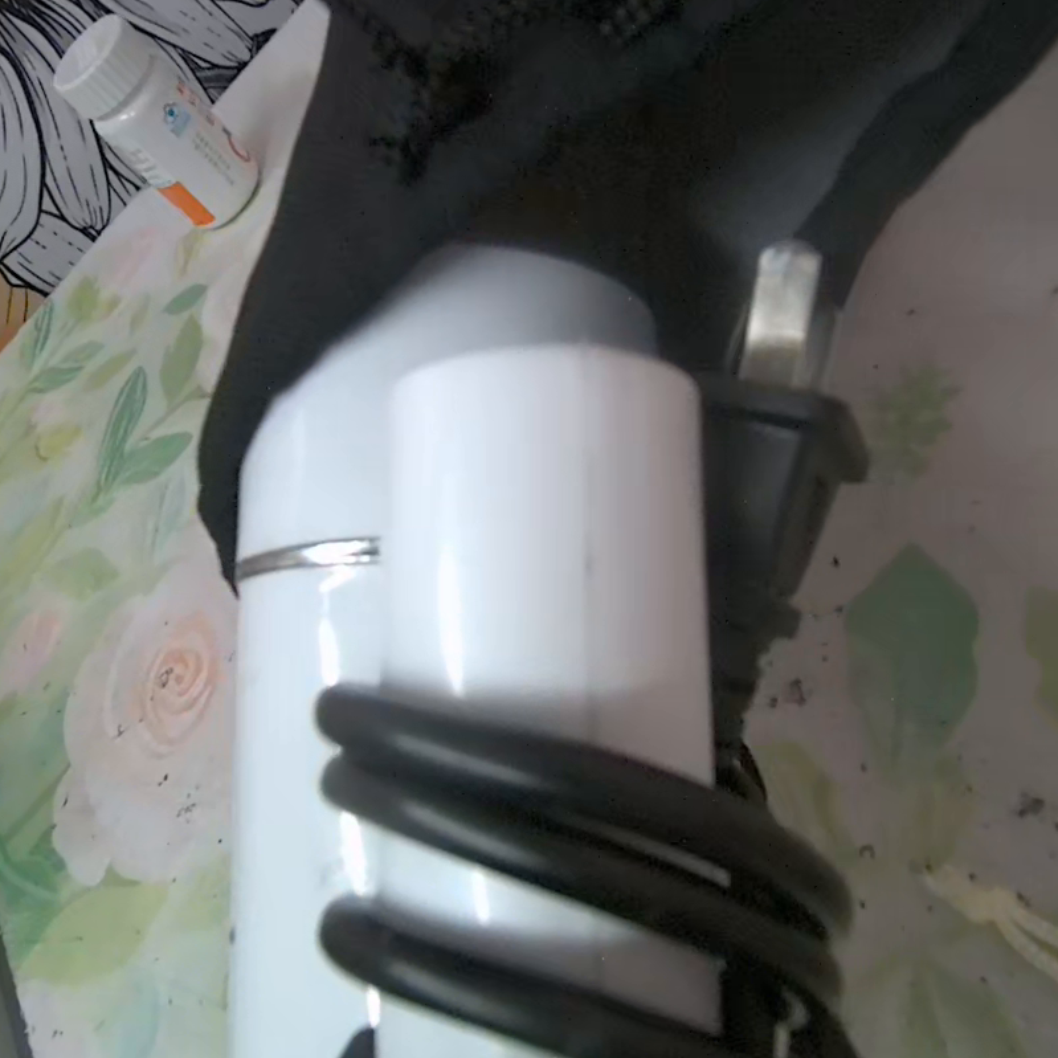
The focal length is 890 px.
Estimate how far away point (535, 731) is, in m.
0.071
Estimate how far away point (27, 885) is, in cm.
30.3
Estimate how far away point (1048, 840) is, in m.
0.177
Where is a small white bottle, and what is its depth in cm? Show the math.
Position in the image: (121, 78)
Opposite edges: (125, 157), (195, 87)
Apparent span = sqrt((195 - 125)^2 + (157 - 87)^2) = 99 px
Physical span ≈ 4.1 cm
Depth = focal length * physical span / apparent span = 890 * 4.1 / 99 = 36.9 cm
